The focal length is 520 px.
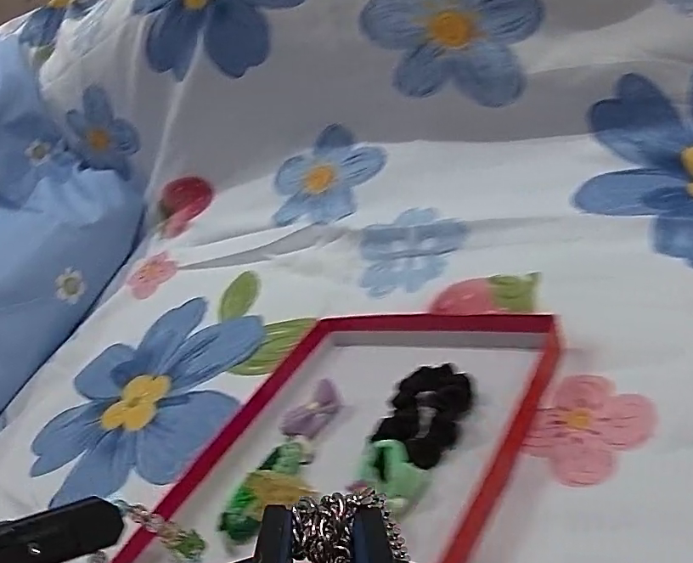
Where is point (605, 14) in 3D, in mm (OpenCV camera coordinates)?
(254, -279, 427)

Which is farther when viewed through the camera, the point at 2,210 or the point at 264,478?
the point at 2,210

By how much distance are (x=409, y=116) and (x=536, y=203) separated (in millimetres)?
174

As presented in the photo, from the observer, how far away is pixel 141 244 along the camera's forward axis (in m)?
0.78

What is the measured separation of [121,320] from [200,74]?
33.5 centimetres

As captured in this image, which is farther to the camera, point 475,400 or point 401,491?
point 475,400

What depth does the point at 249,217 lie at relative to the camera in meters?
0.65

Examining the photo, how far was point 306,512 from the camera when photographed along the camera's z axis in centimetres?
11.5

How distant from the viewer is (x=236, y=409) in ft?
1.37

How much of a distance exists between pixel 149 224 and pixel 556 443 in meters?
0.69

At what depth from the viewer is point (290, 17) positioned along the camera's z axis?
1.762 feet

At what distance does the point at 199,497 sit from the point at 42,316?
0.45 metres

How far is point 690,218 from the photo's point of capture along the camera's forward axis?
366 millimetres

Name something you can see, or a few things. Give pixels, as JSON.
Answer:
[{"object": "silver chain", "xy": [336, 520]}]

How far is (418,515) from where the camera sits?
265 millimetres

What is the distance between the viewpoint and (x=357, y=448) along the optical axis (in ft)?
1.10

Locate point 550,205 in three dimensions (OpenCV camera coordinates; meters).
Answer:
(0.182, -0.074, 0.444)

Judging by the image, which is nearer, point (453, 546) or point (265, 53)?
point (453, 546)
